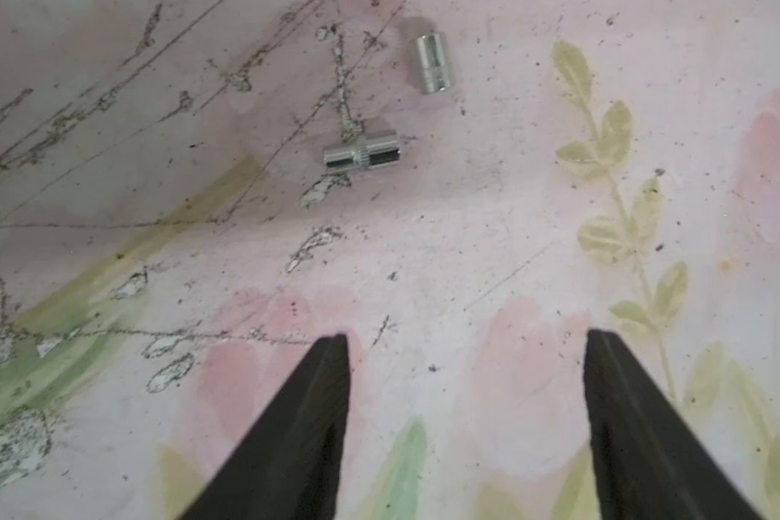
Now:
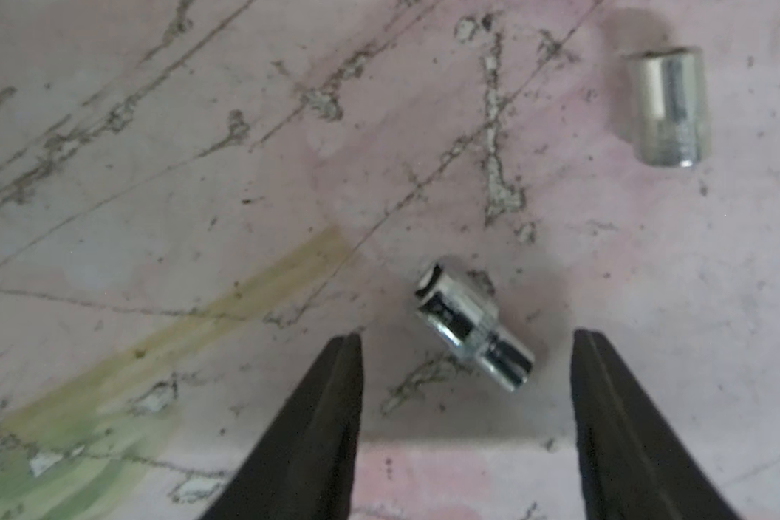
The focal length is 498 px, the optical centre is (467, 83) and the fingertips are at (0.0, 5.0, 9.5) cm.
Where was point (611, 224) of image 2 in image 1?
[414, 137]
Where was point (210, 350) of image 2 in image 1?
[169, 246]
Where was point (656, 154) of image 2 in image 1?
[429, 87]
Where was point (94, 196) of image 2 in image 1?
[88, 154]
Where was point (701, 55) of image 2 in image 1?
[449, 37]
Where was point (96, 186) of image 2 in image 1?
[89, 147]
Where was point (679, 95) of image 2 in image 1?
[435, 53]
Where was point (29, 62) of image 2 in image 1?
[43, 71]
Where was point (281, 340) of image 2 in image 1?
[218, 233]
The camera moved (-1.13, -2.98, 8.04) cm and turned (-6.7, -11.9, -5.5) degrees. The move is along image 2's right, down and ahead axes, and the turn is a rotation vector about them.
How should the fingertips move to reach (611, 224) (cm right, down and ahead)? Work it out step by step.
Same point in image 1: (414, 137)
Lens distortion: small
With the camera's turn undone = (414, 137) rotated by (6.7, 11.9, 5.5) degrees = (516, 78)
Shift in y = 78 - 224 = -146 px
Pixels from centre = 78 - 83 = -5 px
Depth = (focal length * move down - pixels from centre * move ahead) / shift = (498 * (-2.98) - (-5) * 8.04) / (-146) = (-1484.04 - (-40.2)) / (-146) = -1443.84 / (-146) = 9.9 cm
Right of the camera ~ 2.9 cm
Down from the camera ~ 2.6 cm
From the fingertips = (right, down, depth) - fingertips = (2.9, 2.6, 9.9) - (0.0, 5.0, 9.5) = (2.9, -2.4, 0.4) cm
If I closed now, would that point be between the fingertips? no
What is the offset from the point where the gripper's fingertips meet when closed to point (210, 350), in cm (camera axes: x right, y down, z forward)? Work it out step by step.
Same point in image 1: (169, 246)
Lens distortion: small
With the camera's turn undone = (169, 246) rotated by (6.7, 11.9, 5.5) degrees = (292, 151)
Shift in y = 151 - 350 = -199 px
Pixels from centre = 151 - 83 = 68 px
Depth = (focal length * move down - pixels from centre * move ahead) / shift = (498 * (-2.98) - 68 * 8.04) / (-199) = (-1484.04 - 546.72) / (-199) = -2030.76 / (-199) = 10.2 cm
Right of the camera ~ -5.3 cm
Down from the camera ~ 5.1 cm
From the fingertips = (right, down, depth) - fingertips = (-5.3, 5.1, 10.2) - (0.0, 5.0, 9.5) = (-5.3, 0.1, 0.7) cm
If I closed now, would that point be between the fingertips? no
